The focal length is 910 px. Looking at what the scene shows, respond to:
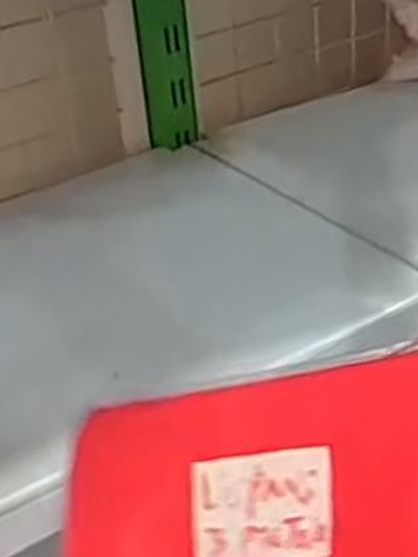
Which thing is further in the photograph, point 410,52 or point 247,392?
point 410,52

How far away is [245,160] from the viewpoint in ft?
2.673

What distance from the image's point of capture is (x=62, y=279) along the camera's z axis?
0.661m

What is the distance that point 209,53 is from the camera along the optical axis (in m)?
0.868

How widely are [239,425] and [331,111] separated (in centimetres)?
55.1

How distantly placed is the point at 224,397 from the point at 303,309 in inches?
6.35

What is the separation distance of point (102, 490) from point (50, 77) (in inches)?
17.25

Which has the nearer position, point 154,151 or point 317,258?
point 317,258

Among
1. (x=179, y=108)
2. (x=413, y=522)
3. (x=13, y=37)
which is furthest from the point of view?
(x=179, y=108)

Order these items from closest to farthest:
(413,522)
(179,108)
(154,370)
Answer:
1. (413,522)
2. (154,370)
3. (179,108)

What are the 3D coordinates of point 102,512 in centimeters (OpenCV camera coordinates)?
(-5.4, 11.8, 46.4)

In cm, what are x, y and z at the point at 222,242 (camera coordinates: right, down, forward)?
(1.0, -2.7, 67.0)

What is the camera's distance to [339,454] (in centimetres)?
39.9

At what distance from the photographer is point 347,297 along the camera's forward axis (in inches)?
23.88

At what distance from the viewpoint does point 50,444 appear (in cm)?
51.5

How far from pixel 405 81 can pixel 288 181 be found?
0.947 feet

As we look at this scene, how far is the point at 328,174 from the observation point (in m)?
0.776

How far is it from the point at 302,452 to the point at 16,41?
48.5 centimetres

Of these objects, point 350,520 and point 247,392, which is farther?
point 247,392

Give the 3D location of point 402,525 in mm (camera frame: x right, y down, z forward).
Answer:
(78, 99, 365)

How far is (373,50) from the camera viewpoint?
96.8 cm

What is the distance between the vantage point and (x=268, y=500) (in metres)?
0.417

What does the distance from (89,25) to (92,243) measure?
0.223 metres
